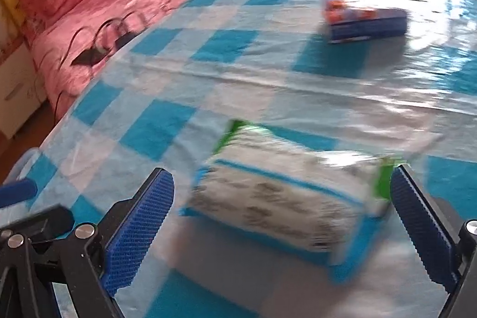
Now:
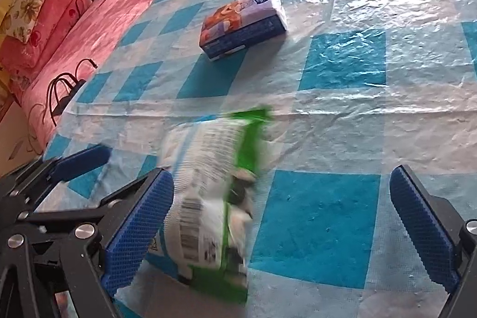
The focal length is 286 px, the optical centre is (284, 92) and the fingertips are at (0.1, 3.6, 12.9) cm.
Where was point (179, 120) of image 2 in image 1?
[300, 93]
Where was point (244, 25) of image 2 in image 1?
[379, 17]
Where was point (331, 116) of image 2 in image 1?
[468, 116]
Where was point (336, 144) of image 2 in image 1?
[476, 140]
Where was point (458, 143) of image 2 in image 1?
out of view
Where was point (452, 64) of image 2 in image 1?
out of view
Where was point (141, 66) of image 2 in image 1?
[228, 31]
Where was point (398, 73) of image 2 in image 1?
out of view
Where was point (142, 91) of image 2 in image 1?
[237, 55]
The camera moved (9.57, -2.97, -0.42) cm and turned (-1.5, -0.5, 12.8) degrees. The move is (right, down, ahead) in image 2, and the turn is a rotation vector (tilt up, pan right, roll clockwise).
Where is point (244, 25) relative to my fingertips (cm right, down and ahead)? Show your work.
Match in image 1: (379, 17)
Lens distortion: small
Without the rotation = (379, 17) rotated by (1.5, 0.5, -12.8) degrees = (363, -11)
Parallax in x = 363 - 244 = 119 px
Pixels from centre = 363 - 284 = 79 px
Depth = (focal length * move right - pixels from centre * move ahead) / parallax = (286 * 9.57 - 79 * (-0.42)) / 119 = (2737.02 - (-33.18)) / 119 = 2770.2 / 119 = 23.3 cm
Right of the camera: about -3.3 cm
Down from the camera: about -5.7 cm
From the fingertips = (right, down, depth) - fingertips = (-3.3, -5.7, 23.3) - (0.1, 3.6, 12.9) = (-3.4, -9.3, 10.4) cm
Between the fingers? no
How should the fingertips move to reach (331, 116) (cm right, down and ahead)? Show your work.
Match in image 1: (468, 116)
Lens distortion: too large to triangulate
Depth: about 16.3 cm
Right of the camera = (x - centre x) * depth / focal length = (331 - 284) * 16.3 / 286 = 2.7 cm
Down from the camera = (y - centre y) * depth / focal length = (116 - 92) * 16.3 / 286 = 1.4 cm
From the fingertips = (right, down, depth) - fingertips = (2.7, 1.4, 16.3) - (0.1, 3.6, 12.9) = (2.6, -2.2, 3.4) cm
Between the fingers? no
